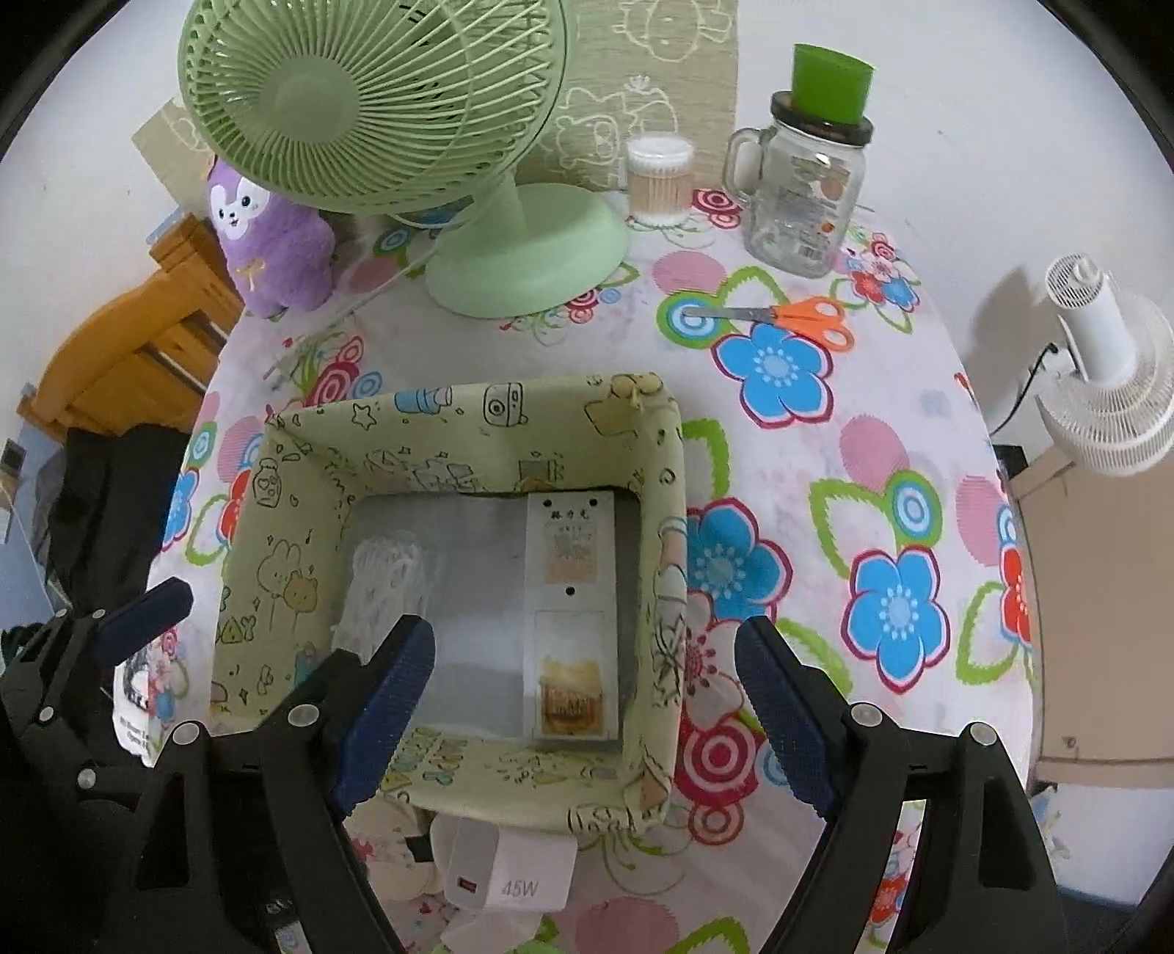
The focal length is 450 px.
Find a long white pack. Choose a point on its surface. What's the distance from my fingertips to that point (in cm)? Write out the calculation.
Where the fingertips would meet: pixel (587, 626), depth ≈ 12.9 cm
Long white pack: pixel (572, 616), depth ≈ 20.4 cm
Forward = object depth - fingertip depth = 20.4 - 12.9 = 7.5 cm
Right of the fingertips ≈ -0.6 cm
Down from the fingertips ≈ 1.6 cm
Distance = √(forward² + right² + down²) = √(7.5² + (-0.6)² + 1.6²) = 7.7 cm
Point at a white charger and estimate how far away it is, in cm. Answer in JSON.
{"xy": [513, 874], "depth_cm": 14.4}
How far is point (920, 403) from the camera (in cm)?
25.0
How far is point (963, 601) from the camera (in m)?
0.202
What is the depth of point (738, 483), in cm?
24.7
